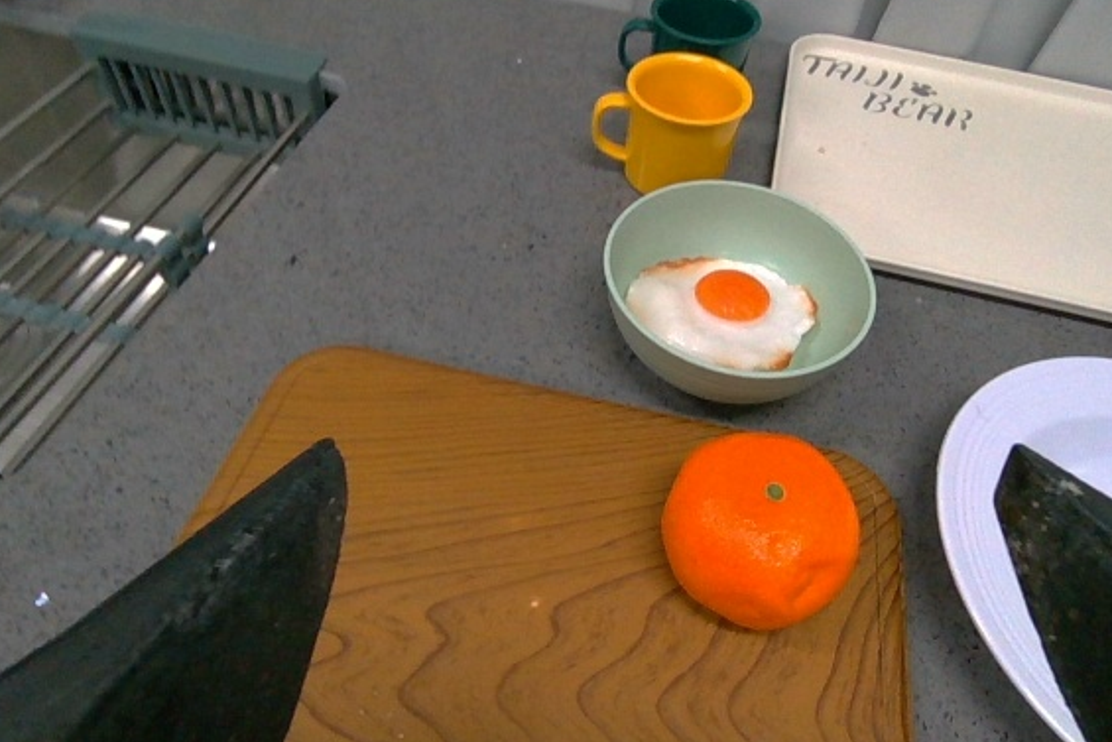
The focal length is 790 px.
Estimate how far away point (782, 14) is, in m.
0.66
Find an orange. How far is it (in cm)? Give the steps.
Pixel: (760, 518)
Edge pixels: (673, 484), (851, 573)
Apparent size = sqrt((851 - 673)^2 + (573 - 484)^2) = 199 px
Actual size: about 7.2 cm
Distance from the camera = focal length * actual size / apparent size = 790 * 7.2 / 199 = 28.6 cm
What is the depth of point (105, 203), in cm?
55.3
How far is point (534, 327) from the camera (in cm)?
42.5
